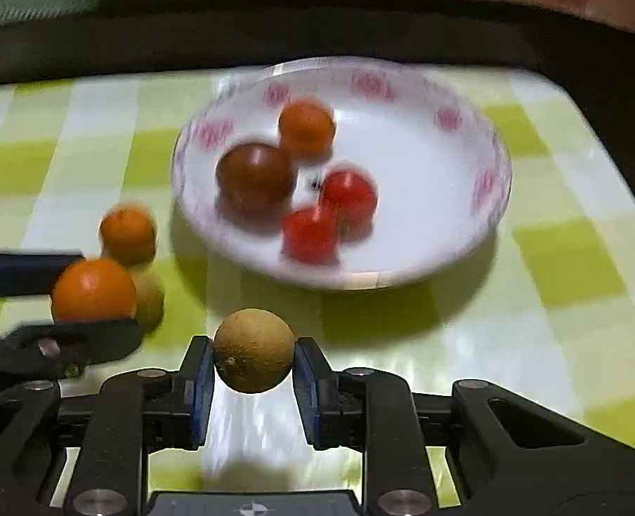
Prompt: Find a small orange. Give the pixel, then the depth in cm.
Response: x=129, y=231, 25 cm

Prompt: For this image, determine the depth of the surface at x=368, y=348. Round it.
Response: Depth: 24 cm.

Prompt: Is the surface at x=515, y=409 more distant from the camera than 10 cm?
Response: No

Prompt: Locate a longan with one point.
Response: x=255, y=348

